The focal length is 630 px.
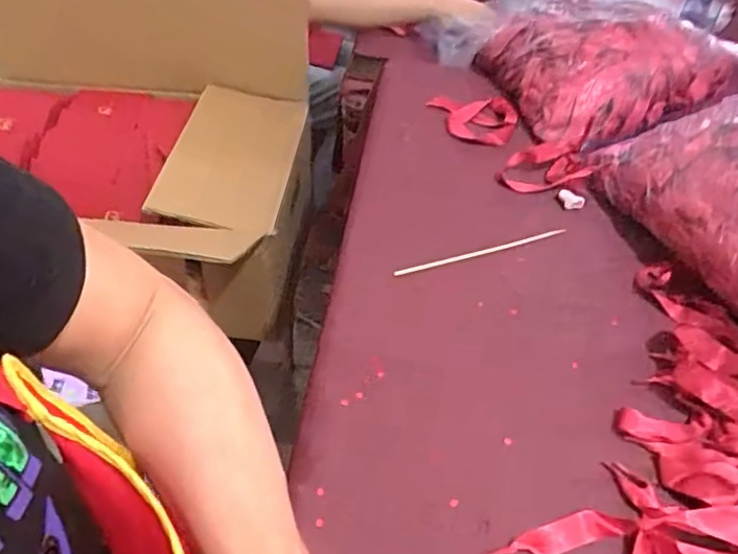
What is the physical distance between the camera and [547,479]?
0.469 m

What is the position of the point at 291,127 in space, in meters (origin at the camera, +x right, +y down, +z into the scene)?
(-0.145, -0.279, 1.165)

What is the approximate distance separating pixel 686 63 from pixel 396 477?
2.149 feet

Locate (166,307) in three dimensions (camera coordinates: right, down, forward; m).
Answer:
(-0.099, 0.015, 0.308)

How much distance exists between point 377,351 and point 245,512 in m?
0.297

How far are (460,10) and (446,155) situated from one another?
0.444 metres

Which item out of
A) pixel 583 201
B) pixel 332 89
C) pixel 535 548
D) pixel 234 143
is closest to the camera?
pixel 535 548

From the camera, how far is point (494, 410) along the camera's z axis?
1.689ft

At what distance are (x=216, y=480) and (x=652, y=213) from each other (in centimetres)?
51.3

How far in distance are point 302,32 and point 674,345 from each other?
95.5 centimetres

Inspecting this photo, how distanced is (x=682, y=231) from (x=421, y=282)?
246mm

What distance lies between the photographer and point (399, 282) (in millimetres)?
612

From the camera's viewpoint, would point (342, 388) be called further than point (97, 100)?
No

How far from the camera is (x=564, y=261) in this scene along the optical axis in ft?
2.110

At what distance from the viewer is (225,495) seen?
0.258 meters

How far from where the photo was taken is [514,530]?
1.437 feet

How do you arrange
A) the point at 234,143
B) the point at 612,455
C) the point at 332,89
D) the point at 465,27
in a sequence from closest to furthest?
the point at 612,455, the point at 465,27, the point at 234,143, the point at 332,89

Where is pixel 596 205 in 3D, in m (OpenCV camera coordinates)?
(0.248, -0.078, 0.683)

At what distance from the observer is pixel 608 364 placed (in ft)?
1.819

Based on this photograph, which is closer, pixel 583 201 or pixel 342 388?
pixel 342 388

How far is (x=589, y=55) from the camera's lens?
30.14 inches

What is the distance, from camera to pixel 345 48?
5.227ft

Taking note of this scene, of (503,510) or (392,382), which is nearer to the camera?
(503,510)
